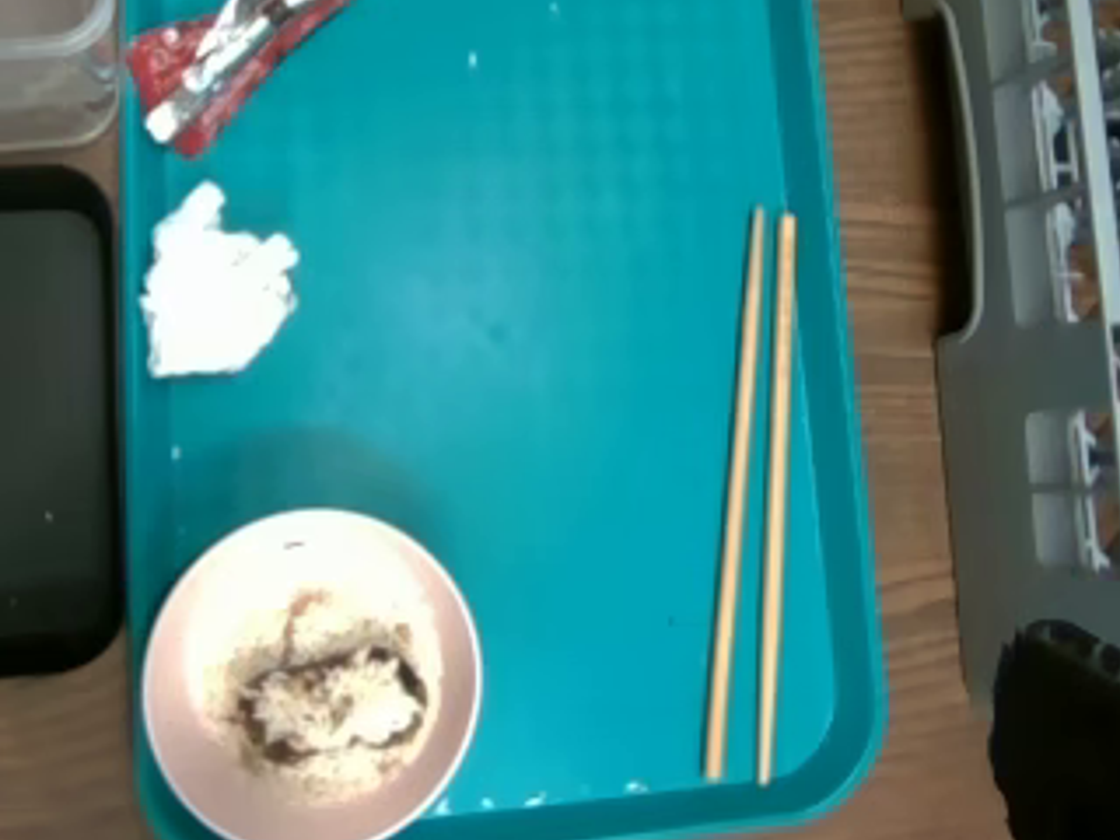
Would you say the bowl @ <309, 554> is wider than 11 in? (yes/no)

no

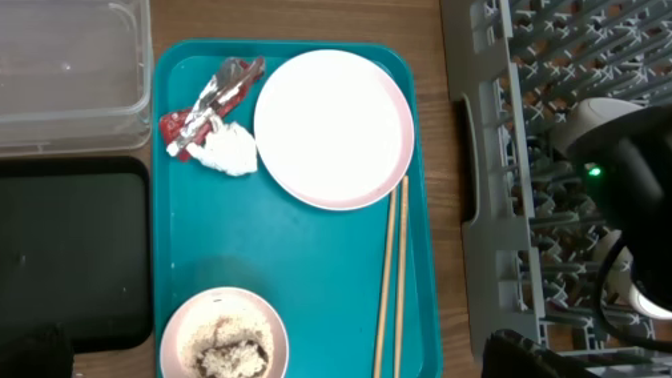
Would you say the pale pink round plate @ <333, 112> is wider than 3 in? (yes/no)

yes

